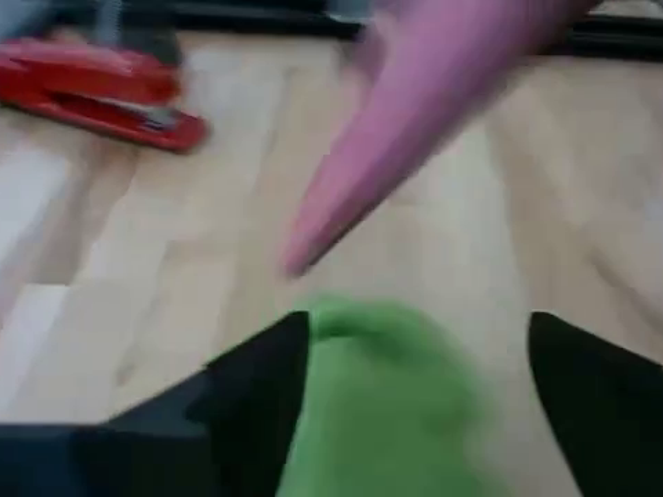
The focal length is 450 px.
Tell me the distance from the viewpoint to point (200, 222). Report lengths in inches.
Around 12in.
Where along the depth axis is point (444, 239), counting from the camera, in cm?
Around 30cm.
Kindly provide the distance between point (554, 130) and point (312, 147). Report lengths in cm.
Around 22cm.
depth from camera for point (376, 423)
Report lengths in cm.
Around 22cm.
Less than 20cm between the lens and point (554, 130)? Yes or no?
No.
